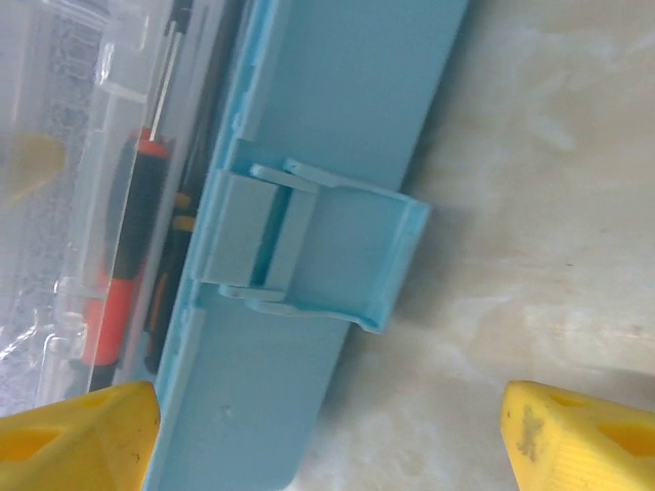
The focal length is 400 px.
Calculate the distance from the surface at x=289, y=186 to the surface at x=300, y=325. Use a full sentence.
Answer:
The 3D distance between the surface at x=289, y=186 and the surface at x=300, y=325 comes to 2.0 inches.
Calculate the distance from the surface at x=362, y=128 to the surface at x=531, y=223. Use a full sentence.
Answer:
The 3D distance between the surface at x=362, y=128 and the surface at x=531, y=223 comes to 2.4 inches.
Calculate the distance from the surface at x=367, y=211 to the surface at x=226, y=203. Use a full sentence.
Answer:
The 3D distance between the surface at x=367, y=211 and the surface at x=226, y=203 comes to 1.9 inches.
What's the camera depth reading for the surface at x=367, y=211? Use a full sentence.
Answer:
Along the camera's viewing axis, the surface at x=367, y=211 is 5.2 inches out.
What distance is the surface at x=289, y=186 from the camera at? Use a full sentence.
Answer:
The photo places the surface at x=289, y=186 at a depth of 4.5 inches.
